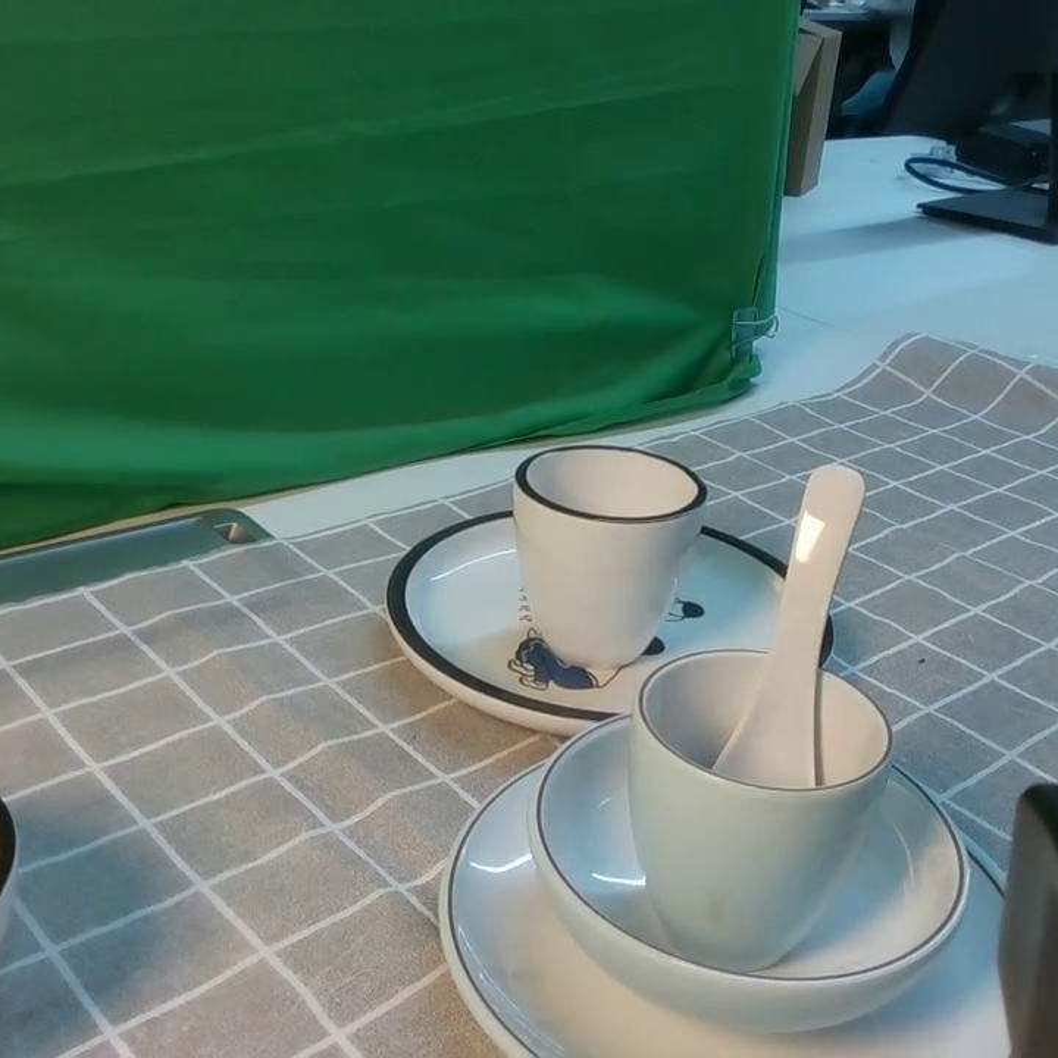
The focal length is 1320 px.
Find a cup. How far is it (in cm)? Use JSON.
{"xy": [609, 501], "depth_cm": 54.1}
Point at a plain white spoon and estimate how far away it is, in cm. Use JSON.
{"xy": [772, 751], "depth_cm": 38.8}
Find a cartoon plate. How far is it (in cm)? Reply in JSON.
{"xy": [465, 637], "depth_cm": 55.6}
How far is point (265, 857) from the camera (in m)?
0.439
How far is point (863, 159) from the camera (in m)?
1.751
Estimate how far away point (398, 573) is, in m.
0.570
